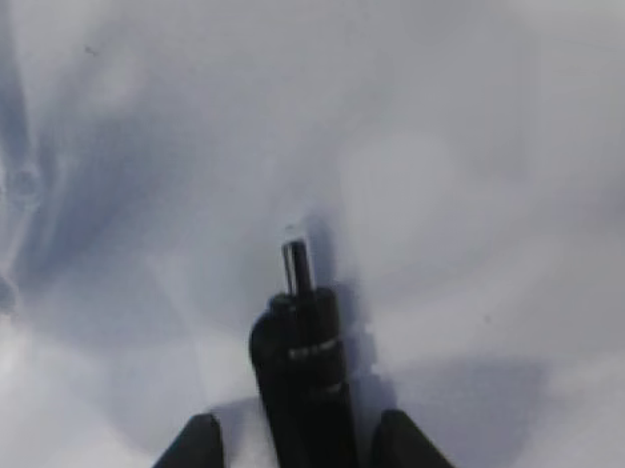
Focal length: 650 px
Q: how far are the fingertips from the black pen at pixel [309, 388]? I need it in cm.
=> ~1.5 cm
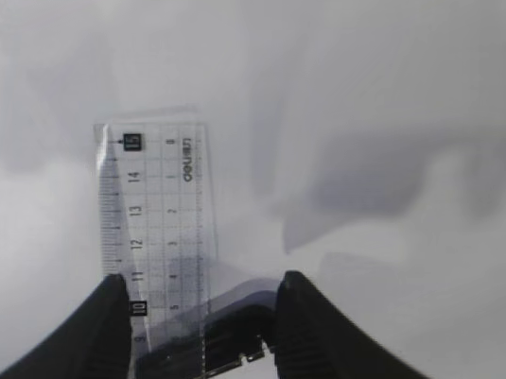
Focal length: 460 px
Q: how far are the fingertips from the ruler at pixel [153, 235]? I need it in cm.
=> ~2.8 cm
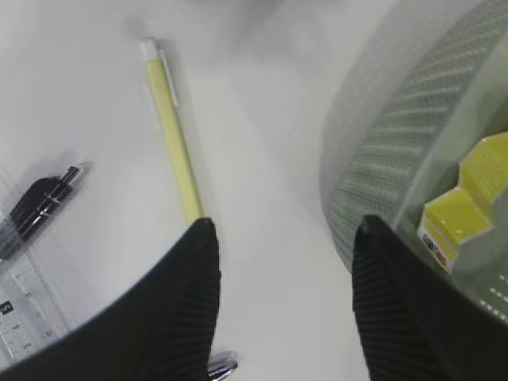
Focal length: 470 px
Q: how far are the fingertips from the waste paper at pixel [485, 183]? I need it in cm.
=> ~22.8 cm
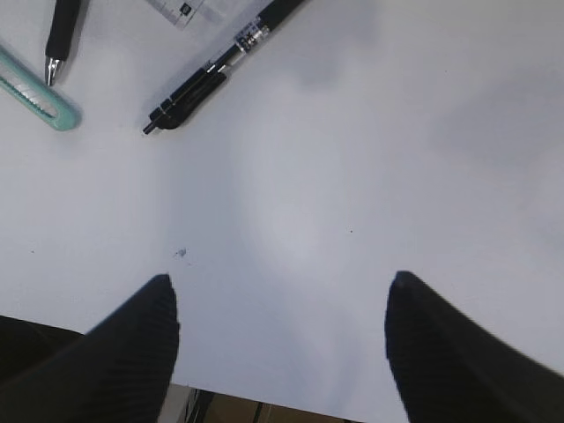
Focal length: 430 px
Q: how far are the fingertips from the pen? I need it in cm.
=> ~16.5 cm
